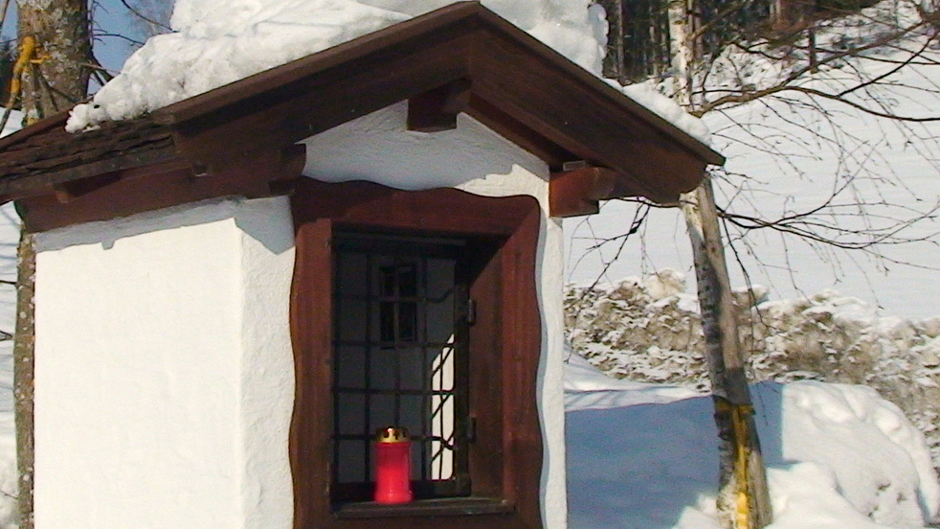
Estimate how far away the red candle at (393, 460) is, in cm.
557.4
